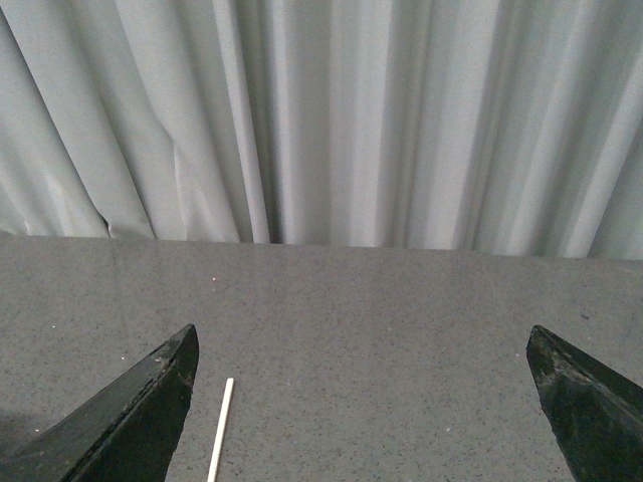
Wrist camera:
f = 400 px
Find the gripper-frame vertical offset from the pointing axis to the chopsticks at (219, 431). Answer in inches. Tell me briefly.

The gripper should go 11.1 inches down.

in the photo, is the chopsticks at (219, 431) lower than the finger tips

Yes.

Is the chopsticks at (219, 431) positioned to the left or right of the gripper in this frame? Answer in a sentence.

To grasp the chopsticks at (219, 431), the jaws have to slide left.

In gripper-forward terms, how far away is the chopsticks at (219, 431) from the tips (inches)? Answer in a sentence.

Along the tool axis, the chopsticks at (219, 431) sits beyond the tool tip by 6.7 inches.

